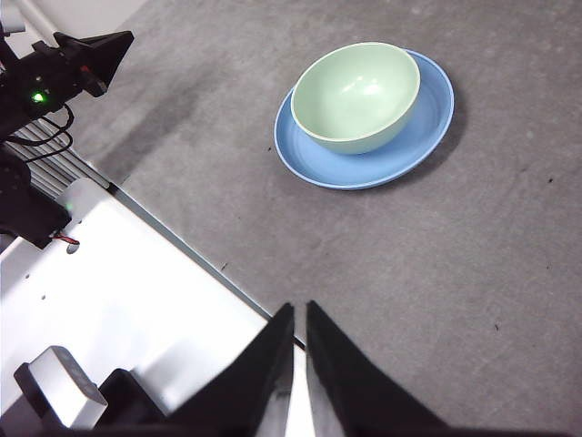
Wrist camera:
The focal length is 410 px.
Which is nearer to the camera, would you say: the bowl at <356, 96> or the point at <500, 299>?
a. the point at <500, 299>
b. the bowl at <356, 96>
a.
